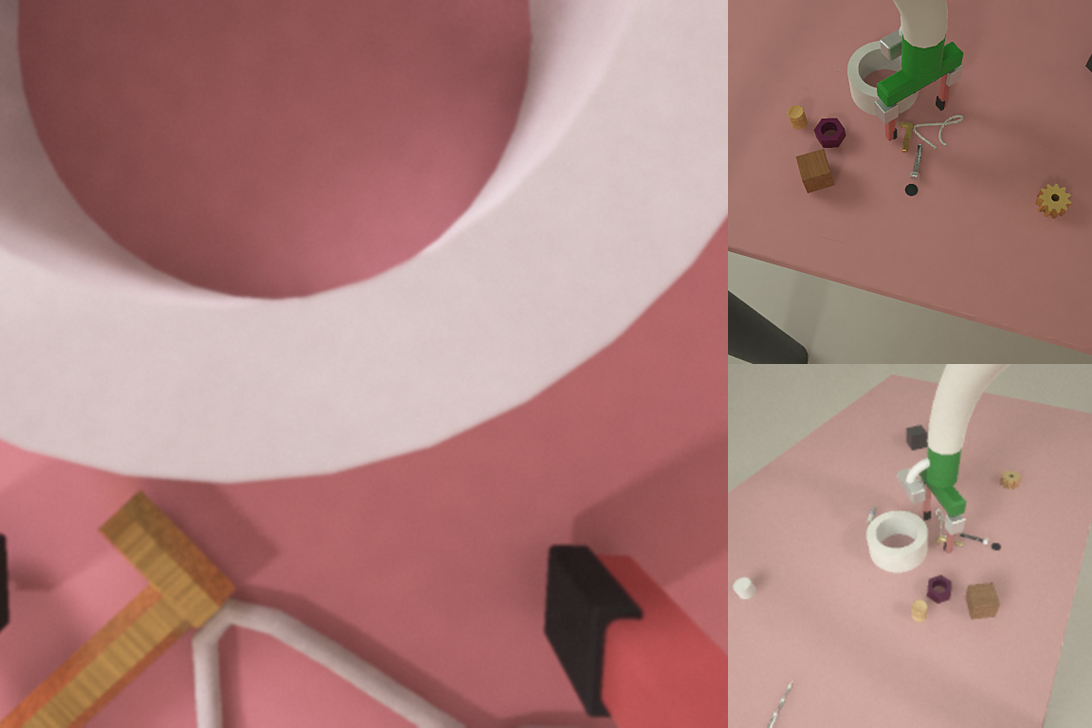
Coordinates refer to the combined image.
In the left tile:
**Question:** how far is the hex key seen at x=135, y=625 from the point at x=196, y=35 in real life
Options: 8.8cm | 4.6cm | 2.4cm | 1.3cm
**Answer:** 8.8cm

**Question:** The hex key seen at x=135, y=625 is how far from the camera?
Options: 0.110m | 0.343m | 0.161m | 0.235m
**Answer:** 0.110m

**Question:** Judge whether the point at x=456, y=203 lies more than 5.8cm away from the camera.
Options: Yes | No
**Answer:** Yes

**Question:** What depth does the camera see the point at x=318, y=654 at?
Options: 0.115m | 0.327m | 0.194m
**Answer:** 0.115m

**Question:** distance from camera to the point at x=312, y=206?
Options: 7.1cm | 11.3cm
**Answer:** 11.3cm

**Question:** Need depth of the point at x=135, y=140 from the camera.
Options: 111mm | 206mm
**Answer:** 111mm

